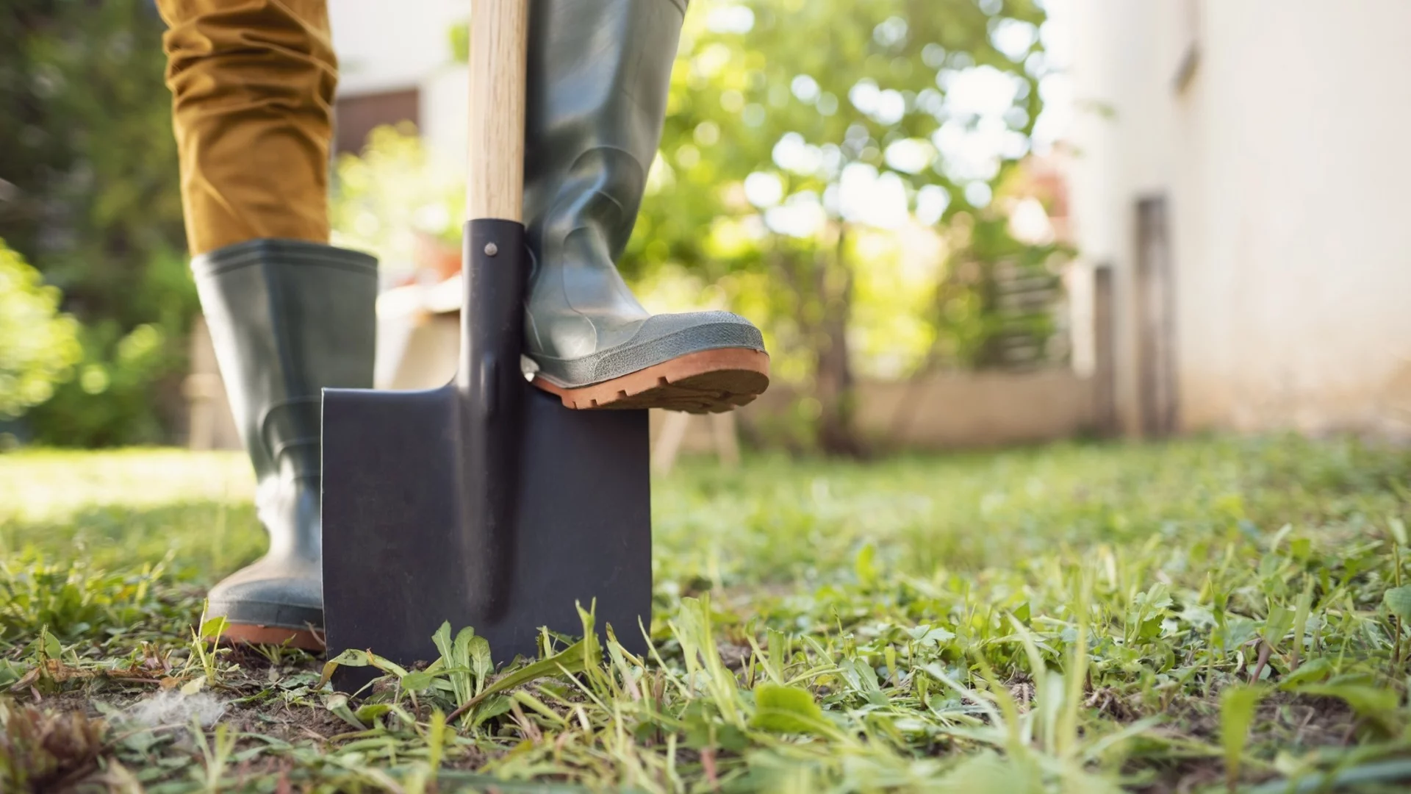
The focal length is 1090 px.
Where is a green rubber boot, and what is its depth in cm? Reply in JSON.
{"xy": [280, 410], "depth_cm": 86.8}
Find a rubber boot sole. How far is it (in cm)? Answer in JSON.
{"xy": [677, 384], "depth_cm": 72.1}
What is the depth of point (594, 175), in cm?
83.5
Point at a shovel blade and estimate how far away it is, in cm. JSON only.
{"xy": [433, 542], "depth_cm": 76.6}
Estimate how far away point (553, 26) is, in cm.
84.0
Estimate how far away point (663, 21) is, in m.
0.86
